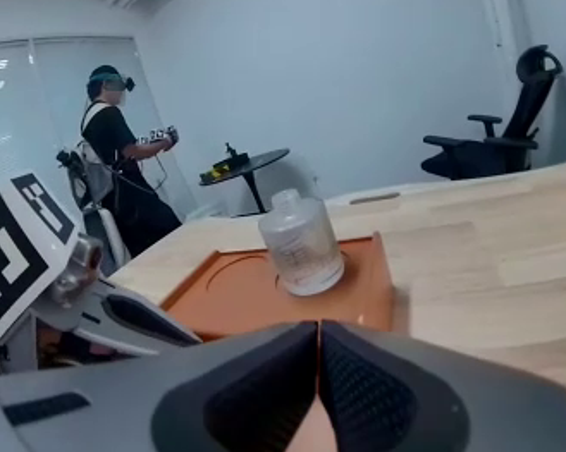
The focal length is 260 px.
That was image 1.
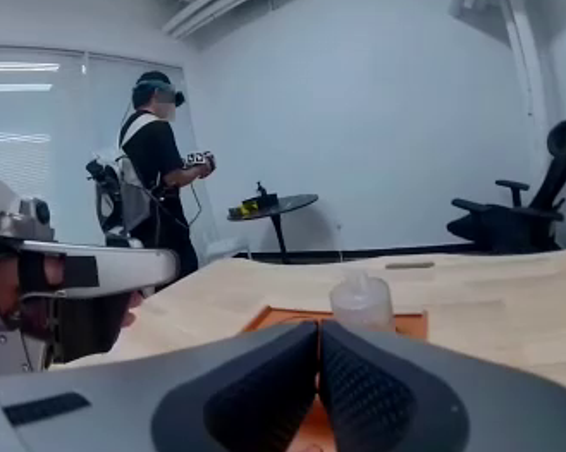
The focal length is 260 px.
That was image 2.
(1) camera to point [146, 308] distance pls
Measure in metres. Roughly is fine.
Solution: 0.7 meters
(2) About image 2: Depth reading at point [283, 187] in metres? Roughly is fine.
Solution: 2.4 meters
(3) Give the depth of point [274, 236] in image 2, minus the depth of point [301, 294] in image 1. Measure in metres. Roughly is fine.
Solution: 2.4 meters
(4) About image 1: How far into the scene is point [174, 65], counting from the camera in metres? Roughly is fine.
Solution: 2.2 meters
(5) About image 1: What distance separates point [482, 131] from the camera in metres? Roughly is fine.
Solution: 1.5 meters
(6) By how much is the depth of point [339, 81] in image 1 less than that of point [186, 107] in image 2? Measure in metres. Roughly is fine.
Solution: 0.8 meters
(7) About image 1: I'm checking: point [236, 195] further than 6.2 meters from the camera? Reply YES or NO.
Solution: NO
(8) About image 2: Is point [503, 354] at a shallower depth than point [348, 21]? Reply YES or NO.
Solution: YES
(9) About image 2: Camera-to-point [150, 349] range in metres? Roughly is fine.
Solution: 0.5 meters
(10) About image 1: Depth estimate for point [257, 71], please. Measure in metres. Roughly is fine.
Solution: 2.0 meters
